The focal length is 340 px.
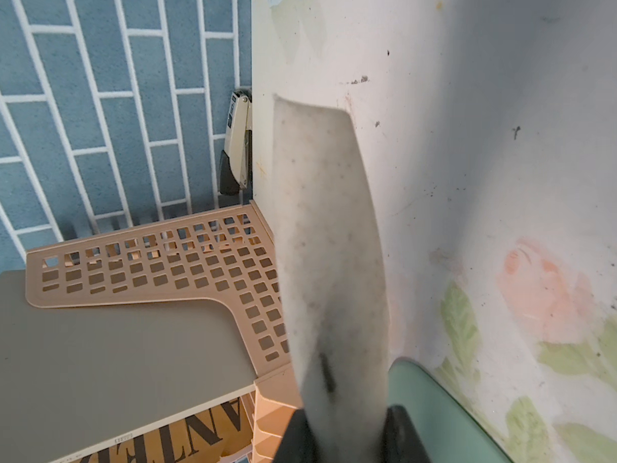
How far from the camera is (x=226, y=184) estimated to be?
0.533m

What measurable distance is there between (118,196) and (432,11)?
1.454 feet

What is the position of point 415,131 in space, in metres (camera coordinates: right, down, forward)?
(0.069, -0.059, 0.210)

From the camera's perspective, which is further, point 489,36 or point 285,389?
point 285,389

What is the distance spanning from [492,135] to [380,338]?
13.3 centimetres

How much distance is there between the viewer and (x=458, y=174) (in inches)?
7.40

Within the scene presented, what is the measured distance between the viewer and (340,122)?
0.075m

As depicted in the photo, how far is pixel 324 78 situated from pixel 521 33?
174mm

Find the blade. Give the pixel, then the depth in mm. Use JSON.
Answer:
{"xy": [328, 236], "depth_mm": 74}

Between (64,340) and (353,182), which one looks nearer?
(353,182)

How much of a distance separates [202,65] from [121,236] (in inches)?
8.75

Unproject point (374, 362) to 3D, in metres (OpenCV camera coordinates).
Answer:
(0.016, 0.028, 0.078)

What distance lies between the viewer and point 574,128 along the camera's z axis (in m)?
0.131

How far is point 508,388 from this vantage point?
0.191 metres

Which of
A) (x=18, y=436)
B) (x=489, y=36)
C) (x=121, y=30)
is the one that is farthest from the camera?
(x=121, y=30)

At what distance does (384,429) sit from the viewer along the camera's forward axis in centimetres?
8.4

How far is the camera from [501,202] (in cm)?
16.8

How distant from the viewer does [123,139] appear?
0.443 m
